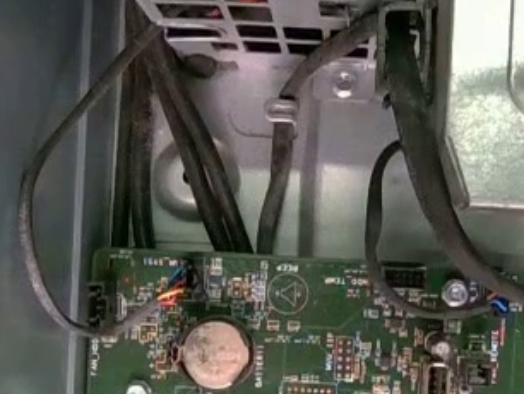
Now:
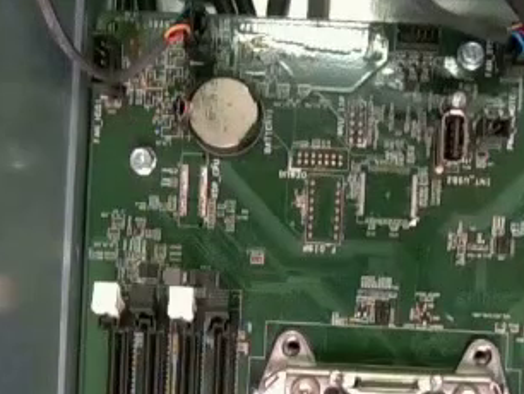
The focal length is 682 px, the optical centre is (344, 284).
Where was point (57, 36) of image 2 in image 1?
[54, 316]
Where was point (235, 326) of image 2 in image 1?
out of view
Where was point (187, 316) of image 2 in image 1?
out of view
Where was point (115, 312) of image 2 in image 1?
out of view
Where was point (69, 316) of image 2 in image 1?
out of view
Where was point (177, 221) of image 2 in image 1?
out of view
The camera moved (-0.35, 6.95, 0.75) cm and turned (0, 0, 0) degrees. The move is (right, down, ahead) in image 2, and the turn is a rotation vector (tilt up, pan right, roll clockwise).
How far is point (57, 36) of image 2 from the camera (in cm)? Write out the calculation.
In image 1: (54, 316)
Lens distortion: small
Without the rotation = (54, 316) rotated by (0, 0, 0) degrees = (54, 316)
Shift in y = 316 - 36 = 280 px
Pixels from centre = 316 - 284 = 32 px
Depth = (focal length · move down - pixels from centre · move ahead) / shift = (682 · 6.95 - 32 · 0.75) / 280 = (4739.9 - 24) / 280 = 4715.9 / 280 = 16.8 cm
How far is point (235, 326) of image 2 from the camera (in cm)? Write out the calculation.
In image 1: out of view, so can't triangulate
Estimated depth ≈ 19.7 cm
